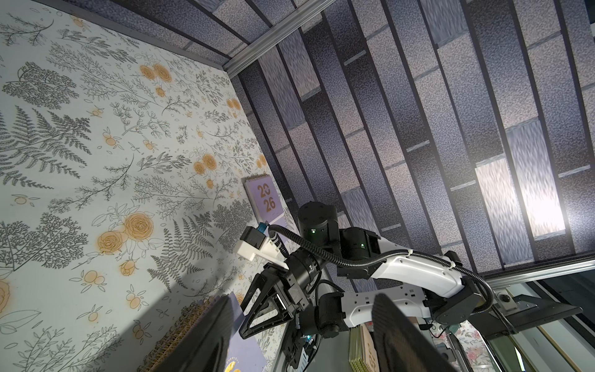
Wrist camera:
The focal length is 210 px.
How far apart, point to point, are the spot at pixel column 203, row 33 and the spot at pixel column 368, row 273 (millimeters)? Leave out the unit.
699
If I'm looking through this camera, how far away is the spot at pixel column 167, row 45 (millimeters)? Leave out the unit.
511
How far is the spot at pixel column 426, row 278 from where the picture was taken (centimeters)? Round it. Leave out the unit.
38
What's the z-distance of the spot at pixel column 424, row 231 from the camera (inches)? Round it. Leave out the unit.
30
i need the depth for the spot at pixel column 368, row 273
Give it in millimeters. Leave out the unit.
359
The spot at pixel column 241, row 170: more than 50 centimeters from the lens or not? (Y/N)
Y
